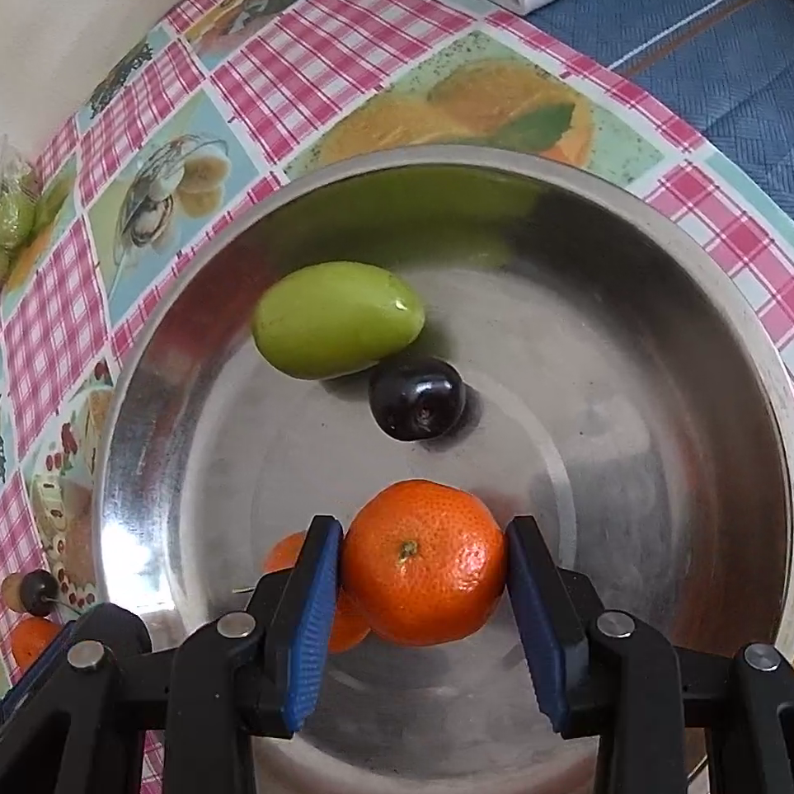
(1) Does the green mango-shaped fruit near column 331, row 320 stretch wider than 8 centimeters?
Solution: Nope
(2) The steel bowl near column 637, row 416 to the green mango-shaped fruit near column 331, row 320, how far?
Solution: ~9.2 centimeters
(3) Please work out how wide the big orange near column 422, row 569 is.
Solution: Best guess: 3.7 centimeters.
